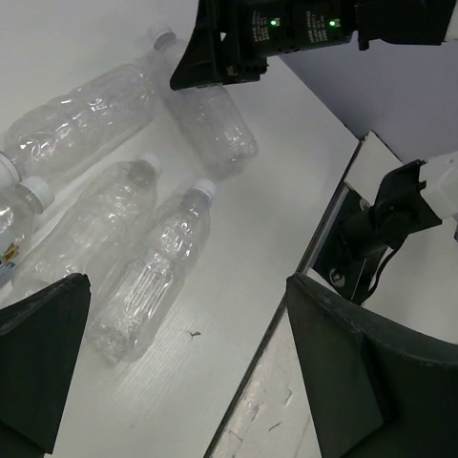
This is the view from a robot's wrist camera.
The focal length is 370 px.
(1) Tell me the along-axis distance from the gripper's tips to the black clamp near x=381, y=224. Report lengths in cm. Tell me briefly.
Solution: Around 23.3 centimetres to go.
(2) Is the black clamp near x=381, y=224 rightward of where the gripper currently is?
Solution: yes
